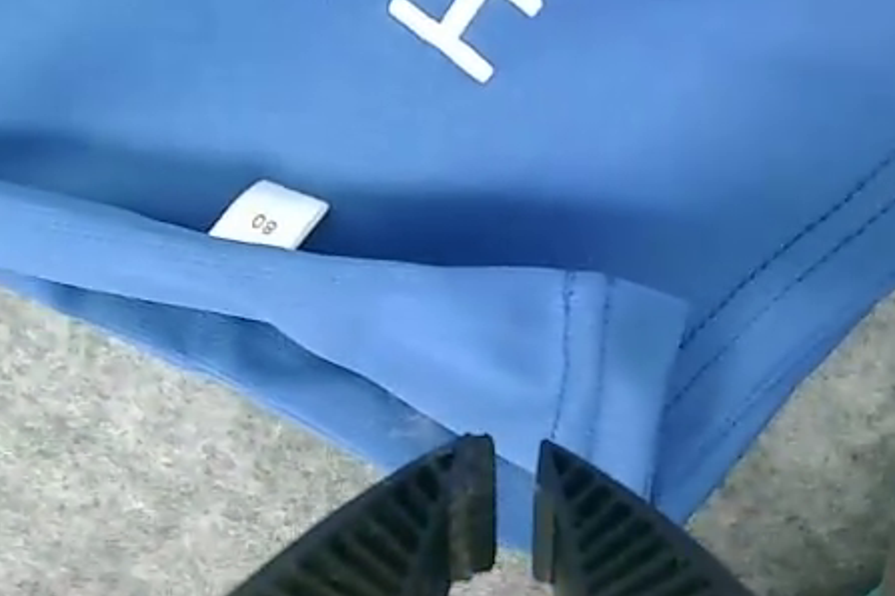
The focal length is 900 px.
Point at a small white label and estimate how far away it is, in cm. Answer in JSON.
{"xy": [271, 215], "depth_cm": 16.1}
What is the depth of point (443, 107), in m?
0.16
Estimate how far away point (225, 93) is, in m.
0.16
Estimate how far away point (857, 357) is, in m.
0.18
